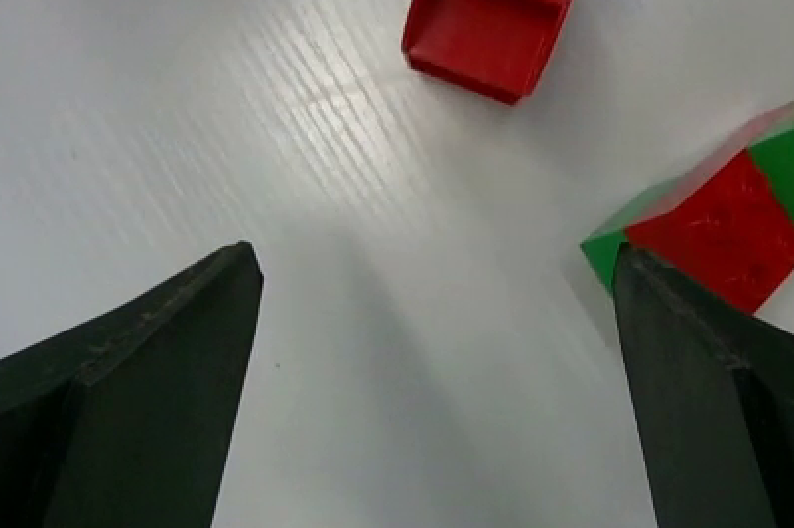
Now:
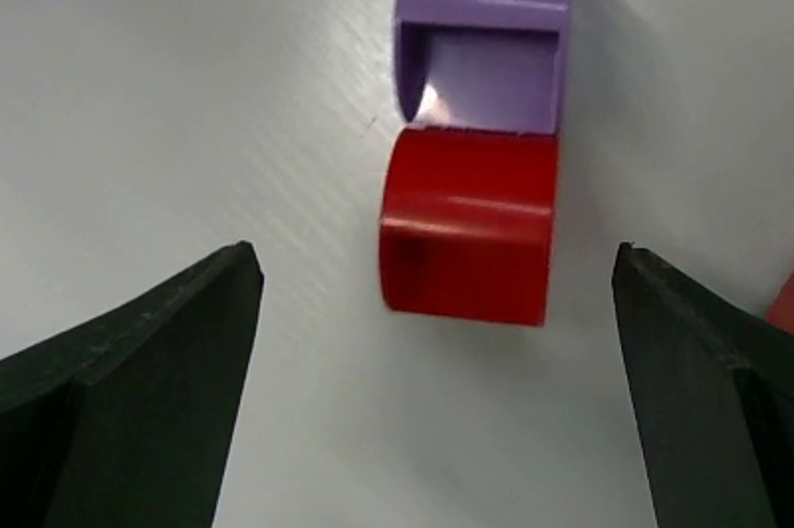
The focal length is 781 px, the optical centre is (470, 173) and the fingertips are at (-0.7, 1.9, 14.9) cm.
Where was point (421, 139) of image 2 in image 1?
out of view
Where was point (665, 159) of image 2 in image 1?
[635, 40]
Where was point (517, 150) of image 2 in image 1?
out of view
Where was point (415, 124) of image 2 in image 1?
out of view
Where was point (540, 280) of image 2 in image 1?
[542, 55]
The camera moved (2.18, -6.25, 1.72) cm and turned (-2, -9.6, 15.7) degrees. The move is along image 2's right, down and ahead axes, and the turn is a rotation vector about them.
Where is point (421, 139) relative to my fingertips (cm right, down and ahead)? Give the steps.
Same point in image 1: out of view, so can't triangulate
Estimated depth ≈ 15.4 cm
Right of the camera = (x - centre x) × depth / focal length = (421 - 470) × 15.4 / 781 = -1.0 cm
Down from the camera = (y - centre y) × depth / focal length = (139 - 173) × 15.4 / 781 = -0.7 cm
From the fingertips = (right, down, depth) - fingertips = (-1.0, -0.7, 15.4) - (-0.7, 1.9, 14.9) = (-0.3, -2.6, 0.5) cm
Is that point where the fingertips would close? no
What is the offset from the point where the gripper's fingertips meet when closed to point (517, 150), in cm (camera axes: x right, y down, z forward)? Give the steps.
Same point in image 1: out of view, so can't triangulate
Estimated depth ≈ 15.2 cm
Right of the camera = (x - centre x) × depth / focal length = (517 - 470) × 15.2 / 781 = 0.9 cm
Down from the camera = (y - centre y) × depth / focal length = (150 - 173) × 15.2 / 781 = -0.4 cm
From the fingertips = (right, down, depth) - fingertips = (0.9, -0.4, 15.2) - (-0.7, 1.9, 14.9) = (1.6, -2.3, 0.3) cm
Is that point where the fingertips would close? no
